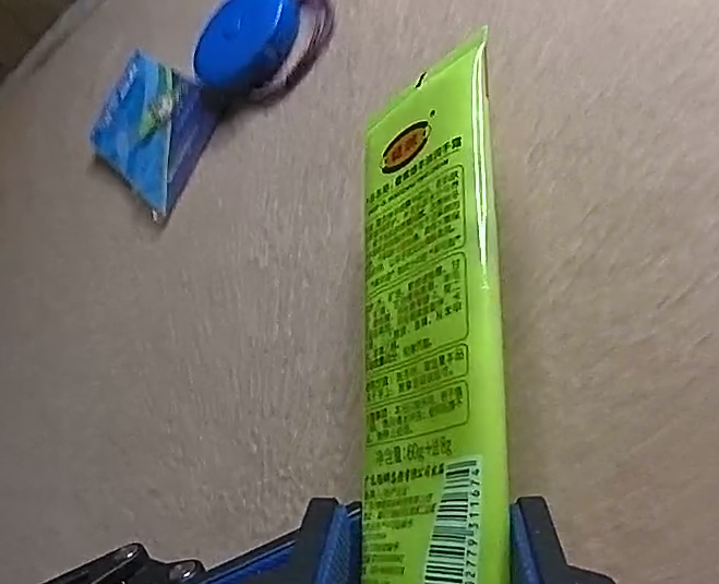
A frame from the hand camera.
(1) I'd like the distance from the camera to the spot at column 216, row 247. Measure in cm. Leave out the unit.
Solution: 25.0
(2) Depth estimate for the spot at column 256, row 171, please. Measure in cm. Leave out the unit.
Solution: 24.3
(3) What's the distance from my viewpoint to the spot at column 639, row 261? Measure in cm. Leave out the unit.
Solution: 14.0
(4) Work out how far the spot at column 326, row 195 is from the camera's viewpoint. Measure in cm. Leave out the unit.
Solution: 21.4
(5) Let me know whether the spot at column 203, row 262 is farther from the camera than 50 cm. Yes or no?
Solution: no
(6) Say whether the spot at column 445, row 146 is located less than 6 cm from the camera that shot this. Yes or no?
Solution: no
